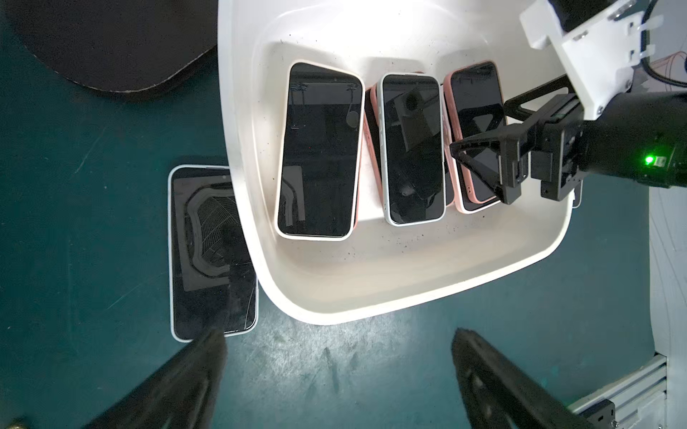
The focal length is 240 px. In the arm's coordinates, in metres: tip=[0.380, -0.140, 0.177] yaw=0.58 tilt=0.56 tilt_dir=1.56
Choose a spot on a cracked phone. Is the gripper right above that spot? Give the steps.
Cracked phone: pixel (211, 253)
Where the gripper would land: (290, 263)
Error right in the picture ≈ -0.069 m
Error up in the picture ≈ 0.009 m
Picture right, in the arm's axes = (cos(yaw), sin(yaw)) = (cos(0.58), sin(0.58)) = (0.836, 0.548)
Picture up, in the arm's axes = (-sin(yaw), cos(yaw)) = (-0.548, 0.836)
Move = error right * picture right + error up * picture up = -0.069 * (0.836, 0.548) + 0.009 * (-0.548, 0.836) = (-0.063, -0.030) m
New position = tip + move = (0.380, -0.140) + (-0.063, -0.030) = (0.317, -0.170) m
Distance to move = sqrt((-0.063)^2 + (-0.030)^2) = 0.070 m
Lined up (within 0.02 m)? 0.070 >= 0.02, so no
